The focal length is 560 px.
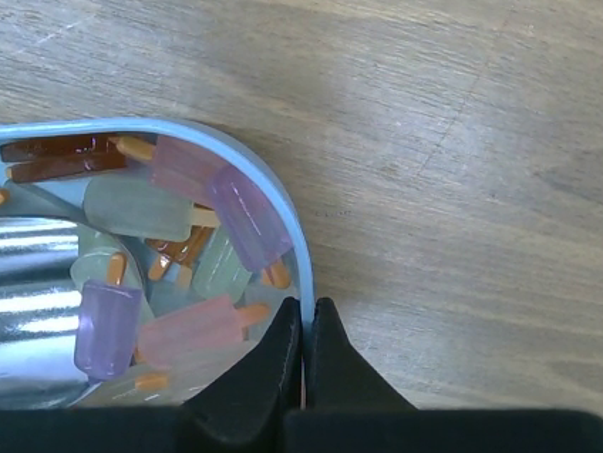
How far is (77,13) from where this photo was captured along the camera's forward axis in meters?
0.151

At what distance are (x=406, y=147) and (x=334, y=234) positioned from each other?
3.3 cm

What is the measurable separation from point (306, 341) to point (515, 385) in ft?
0.320

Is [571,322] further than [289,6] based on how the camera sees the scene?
Yes

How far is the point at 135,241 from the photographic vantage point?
0.160 m

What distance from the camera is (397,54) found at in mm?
155

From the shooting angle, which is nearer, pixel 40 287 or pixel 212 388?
pixel 212 388

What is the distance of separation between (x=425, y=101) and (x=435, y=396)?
0.094 metres

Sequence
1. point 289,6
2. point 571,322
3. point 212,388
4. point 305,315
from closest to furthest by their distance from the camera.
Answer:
point 212,388, point 305,315, point 289,6, point 571,322

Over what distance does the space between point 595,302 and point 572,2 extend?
0.092 metres

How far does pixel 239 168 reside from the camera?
0.149 meters

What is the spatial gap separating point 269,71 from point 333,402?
10.2 cm

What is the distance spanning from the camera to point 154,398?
0.169m

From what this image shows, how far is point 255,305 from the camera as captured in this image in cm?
16.4

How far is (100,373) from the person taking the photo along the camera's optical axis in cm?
16.5

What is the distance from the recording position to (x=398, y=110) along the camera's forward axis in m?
0.159

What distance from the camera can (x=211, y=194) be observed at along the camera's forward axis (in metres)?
0.156

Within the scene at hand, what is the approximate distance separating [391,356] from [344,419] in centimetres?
14.8

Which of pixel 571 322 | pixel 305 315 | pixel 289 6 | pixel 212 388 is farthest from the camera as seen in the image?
pixel 571 322

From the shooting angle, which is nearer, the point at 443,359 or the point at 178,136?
the point at 178,136

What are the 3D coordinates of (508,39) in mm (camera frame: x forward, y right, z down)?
(155, 58, -53)

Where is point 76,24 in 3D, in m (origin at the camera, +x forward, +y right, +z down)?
(0.151, -0.060, -0.053)

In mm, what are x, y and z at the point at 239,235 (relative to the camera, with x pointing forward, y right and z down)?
(158, -17, 3)
